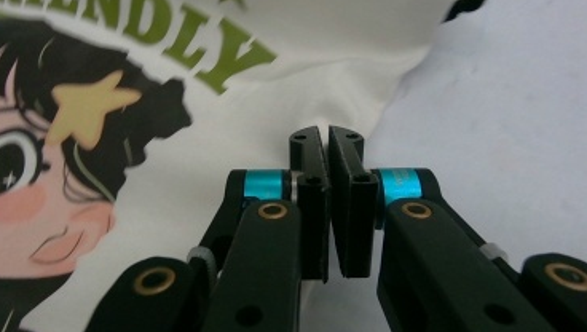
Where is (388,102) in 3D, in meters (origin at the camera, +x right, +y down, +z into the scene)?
(0.035, -0.023, 0.127)

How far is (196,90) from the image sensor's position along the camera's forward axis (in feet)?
0.414

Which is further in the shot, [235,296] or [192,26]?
[192,26]

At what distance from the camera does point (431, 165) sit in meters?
0.120

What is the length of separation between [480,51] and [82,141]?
162 mm

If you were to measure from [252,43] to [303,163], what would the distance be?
67 mm

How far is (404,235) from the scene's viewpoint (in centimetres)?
6.5

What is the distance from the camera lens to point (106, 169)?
12.3 cm

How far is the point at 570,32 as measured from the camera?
0.145 meters

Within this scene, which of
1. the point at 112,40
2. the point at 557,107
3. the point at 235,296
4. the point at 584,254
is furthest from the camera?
the point at 112,40

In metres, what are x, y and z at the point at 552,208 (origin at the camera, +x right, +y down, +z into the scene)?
(0.083, 0.013, 0.111)

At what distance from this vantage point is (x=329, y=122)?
113mm

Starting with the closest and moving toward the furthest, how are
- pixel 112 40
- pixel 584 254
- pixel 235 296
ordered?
pixel 235 296, pixel 584 254, pixel 112 40

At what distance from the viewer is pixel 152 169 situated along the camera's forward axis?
4.82 inches

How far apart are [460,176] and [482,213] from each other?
0.54 inches

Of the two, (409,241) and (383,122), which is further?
(383,122)

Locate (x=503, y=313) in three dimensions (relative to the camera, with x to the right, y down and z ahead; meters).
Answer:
(0.029, 0.020, 0.048)

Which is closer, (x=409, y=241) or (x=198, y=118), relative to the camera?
(x=409, y=241)

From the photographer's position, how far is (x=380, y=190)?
8.1 centimetres

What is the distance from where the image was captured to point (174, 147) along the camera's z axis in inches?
4.56

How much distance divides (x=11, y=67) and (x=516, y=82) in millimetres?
208

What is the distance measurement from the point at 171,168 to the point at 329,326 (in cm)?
7.0

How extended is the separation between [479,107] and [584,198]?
0.044 m
